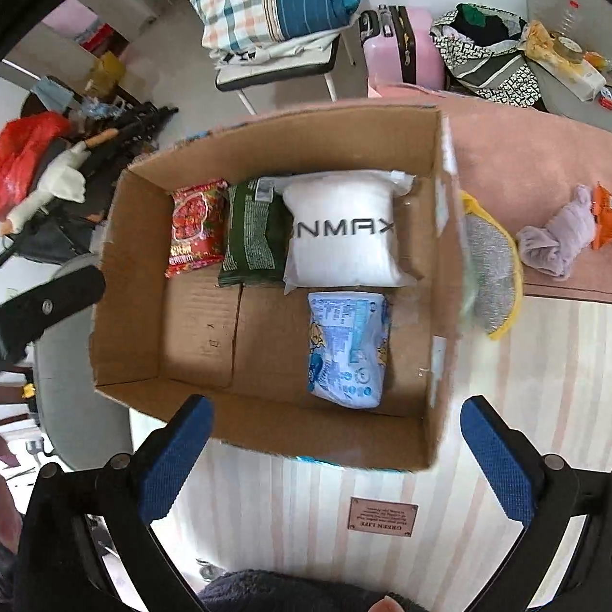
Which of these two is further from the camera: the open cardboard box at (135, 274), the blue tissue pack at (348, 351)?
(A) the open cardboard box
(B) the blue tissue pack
(A)
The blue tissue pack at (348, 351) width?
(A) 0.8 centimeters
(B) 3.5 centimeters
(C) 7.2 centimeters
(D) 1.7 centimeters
(C)
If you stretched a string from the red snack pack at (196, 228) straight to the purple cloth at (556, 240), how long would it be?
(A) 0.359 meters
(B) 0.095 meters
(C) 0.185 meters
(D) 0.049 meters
(A)
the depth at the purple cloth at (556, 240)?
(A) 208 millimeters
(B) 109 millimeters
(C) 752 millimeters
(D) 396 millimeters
(A)
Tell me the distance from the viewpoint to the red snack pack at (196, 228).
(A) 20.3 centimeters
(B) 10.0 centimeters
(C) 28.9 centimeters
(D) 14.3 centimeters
(C)
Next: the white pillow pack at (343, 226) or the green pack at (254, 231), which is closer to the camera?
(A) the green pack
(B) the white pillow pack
(B)
